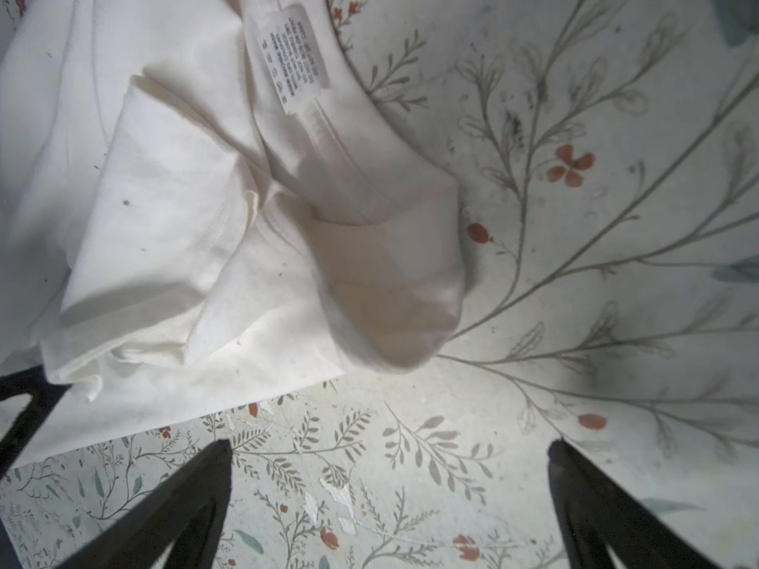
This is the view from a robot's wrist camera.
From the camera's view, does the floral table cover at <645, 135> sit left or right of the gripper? right
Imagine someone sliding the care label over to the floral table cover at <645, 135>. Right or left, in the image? right
